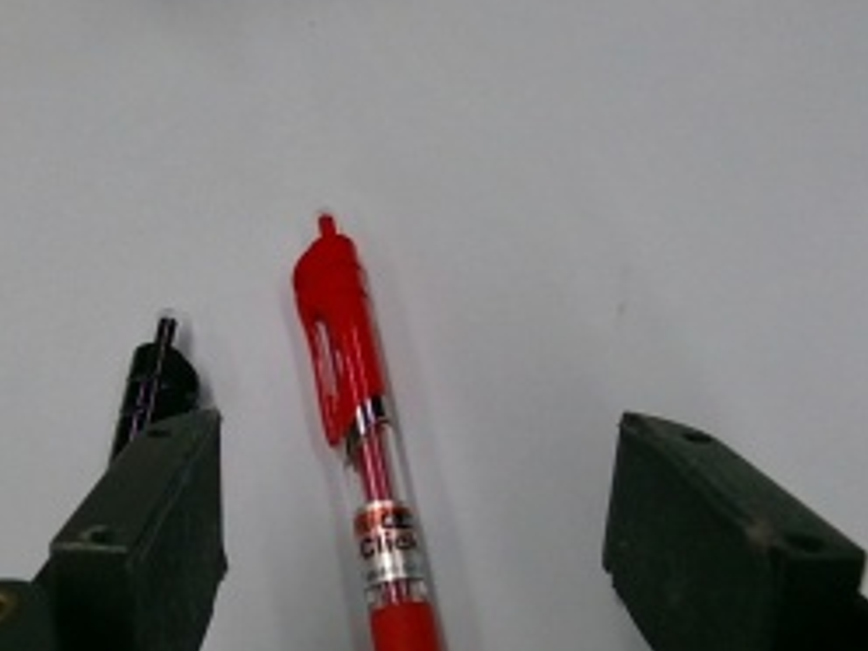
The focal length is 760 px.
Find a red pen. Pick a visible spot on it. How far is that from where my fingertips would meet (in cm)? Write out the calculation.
Where the fingertips would meet: pixel (401, 453), depth ≈ 11.2 cm
Red pen: pixel (330, 271), depth ≈ 17.2 cm
Forward = object depth - fingertip depth = 17.2 - 11.2 = 6.0 cm
Right of the fingertips ≈ -1.1 cm
Down from the fingertips ≈ -3.8 cm
Total distance = sqrt(forward^2 + right^2 + down^2) = sqrt(6.0^2 + (-1.1)^2 + (-3.8)^2) = 7.2 cm
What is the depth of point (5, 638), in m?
0.063
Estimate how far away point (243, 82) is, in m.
0.216
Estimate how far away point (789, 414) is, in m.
0.161
